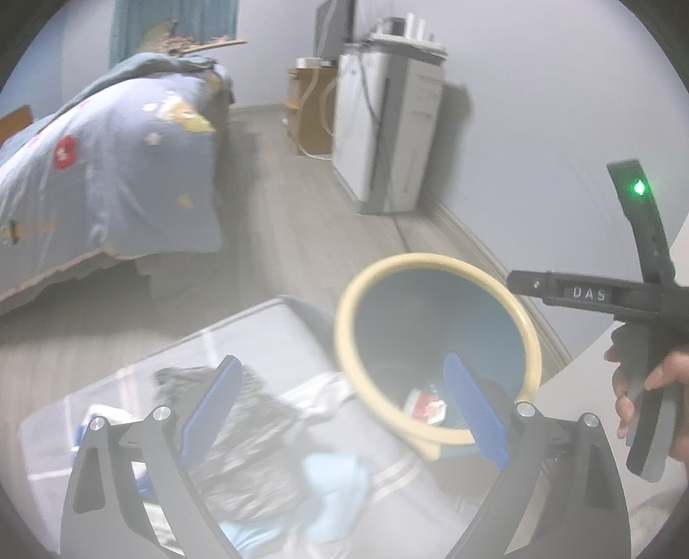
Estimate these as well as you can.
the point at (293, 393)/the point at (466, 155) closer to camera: point at (293, 393)
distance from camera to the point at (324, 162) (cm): 124.7
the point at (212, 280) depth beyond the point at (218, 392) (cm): 56.1
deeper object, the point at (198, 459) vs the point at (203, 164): point at (203, 164)
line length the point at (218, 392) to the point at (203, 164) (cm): 44.6
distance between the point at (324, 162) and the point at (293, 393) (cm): 123.8
